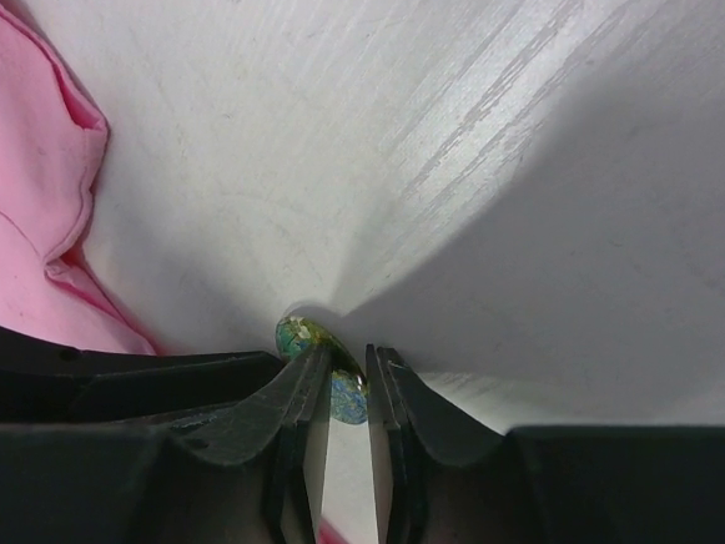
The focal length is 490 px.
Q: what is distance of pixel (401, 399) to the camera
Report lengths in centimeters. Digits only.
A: 9.6
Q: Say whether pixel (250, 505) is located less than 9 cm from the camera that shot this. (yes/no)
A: yes
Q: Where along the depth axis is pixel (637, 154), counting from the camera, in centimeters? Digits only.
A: 8.9
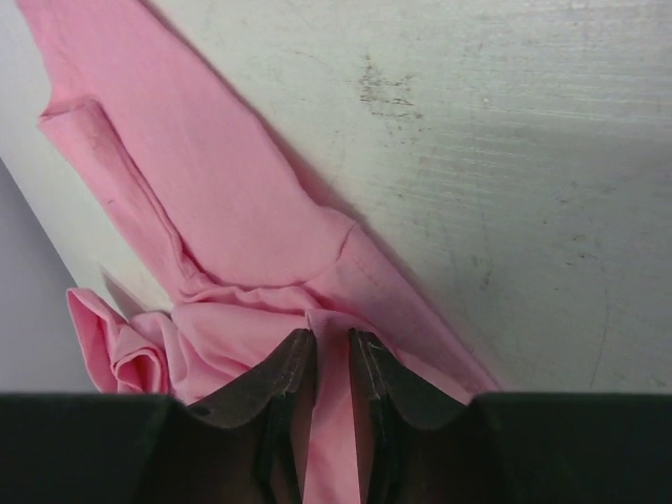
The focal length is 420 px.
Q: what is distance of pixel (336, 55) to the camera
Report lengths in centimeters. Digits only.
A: 10.2
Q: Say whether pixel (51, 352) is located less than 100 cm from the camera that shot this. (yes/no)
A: yes
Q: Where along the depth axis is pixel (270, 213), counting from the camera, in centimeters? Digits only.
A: 15.4
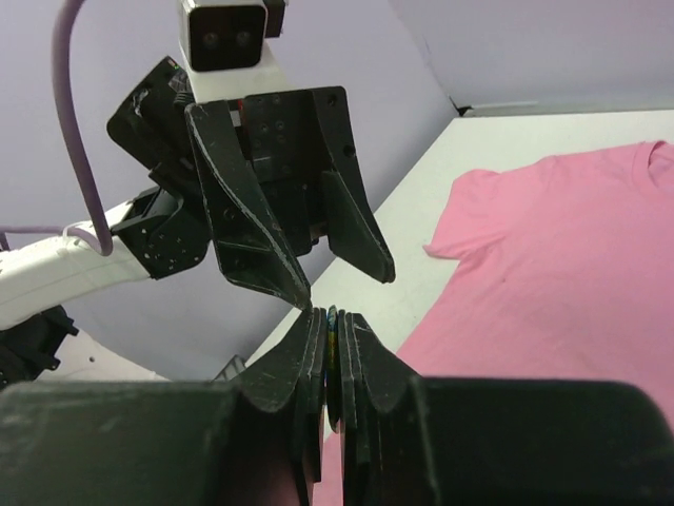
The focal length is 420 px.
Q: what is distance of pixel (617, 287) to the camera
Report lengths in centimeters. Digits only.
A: 44.7
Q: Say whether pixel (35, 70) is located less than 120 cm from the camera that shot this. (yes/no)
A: yes
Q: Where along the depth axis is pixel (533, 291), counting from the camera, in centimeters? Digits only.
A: 51.2
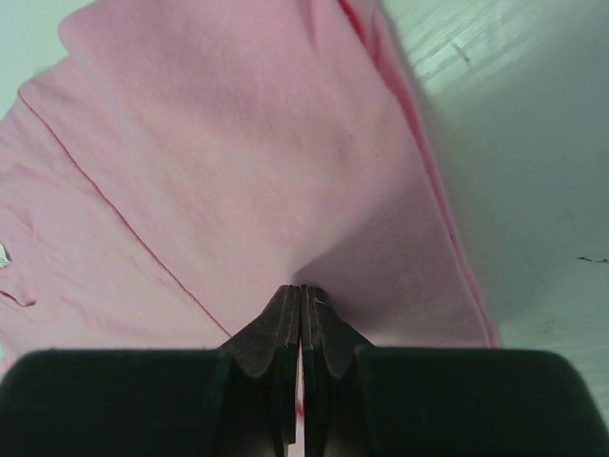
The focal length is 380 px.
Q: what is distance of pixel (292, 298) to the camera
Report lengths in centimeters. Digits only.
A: 11.8
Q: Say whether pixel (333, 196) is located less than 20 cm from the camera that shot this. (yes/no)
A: yes
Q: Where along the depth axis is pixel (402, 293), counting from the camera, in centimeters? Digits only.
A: 12.6
